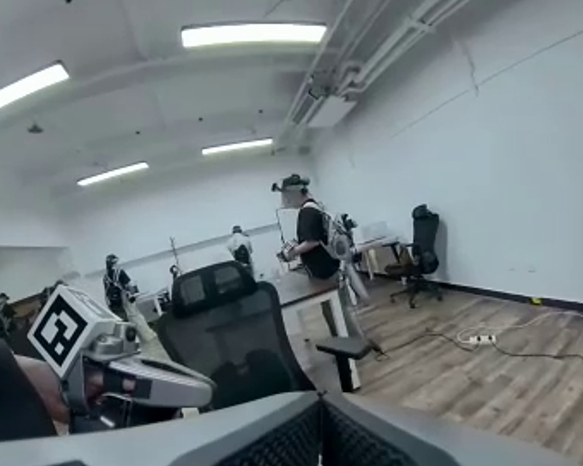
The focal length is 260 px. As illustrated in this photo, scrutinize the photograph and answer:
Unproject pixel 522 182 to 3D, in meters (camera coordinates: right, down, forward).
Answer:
(2.004, -0.515, 1.768)

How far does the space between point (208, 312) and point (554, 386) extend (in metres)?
1.84

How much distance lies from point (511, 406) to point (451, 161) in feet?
8.07

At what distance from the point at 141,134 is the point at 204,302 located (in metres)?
4.82

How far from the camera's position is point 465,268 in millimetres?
2564

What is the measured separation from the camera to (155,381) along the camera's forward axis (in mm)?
210

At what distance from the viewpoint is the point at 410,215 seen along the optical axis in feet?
10.99

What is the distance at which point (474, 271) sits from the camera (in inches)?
96.61

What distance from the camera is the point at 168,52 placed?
2.69m

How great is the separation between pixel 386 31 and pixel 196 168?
4291 mm

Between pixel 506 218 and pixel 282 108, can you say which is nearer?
pixel 506 218

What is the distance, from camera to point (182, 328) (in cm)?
97.3

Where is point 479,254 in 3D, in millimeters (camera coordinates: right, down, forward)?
(2017, 190, 2358)

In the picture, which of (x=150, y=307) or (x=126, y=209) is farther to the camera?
(x=126, y=209)

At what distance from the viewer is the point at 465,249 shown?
2.53m

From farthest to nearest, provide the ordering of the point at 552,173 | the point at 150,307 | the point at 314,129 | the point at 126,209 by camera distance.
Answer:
the point at 314,129
the point at 126,209
the point at 150,307
the point at 552,173

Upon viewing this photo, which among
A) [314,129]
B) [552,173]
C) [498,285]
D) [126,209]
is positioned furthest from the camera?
[314,129]

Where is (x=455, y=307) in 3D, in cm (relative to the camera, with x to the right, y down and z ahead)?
(171.6, 76.3, 231.6)

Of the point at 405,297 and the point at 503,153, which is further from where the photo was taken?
the point at 405,297

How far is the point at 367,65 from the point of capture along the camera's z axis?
2757 millimetres

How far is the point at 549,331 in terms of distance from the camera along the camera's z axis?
50.33 inches

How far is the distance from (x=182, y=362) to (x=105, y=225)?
17.449ft

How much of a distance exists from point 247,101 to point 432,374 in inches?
184.64
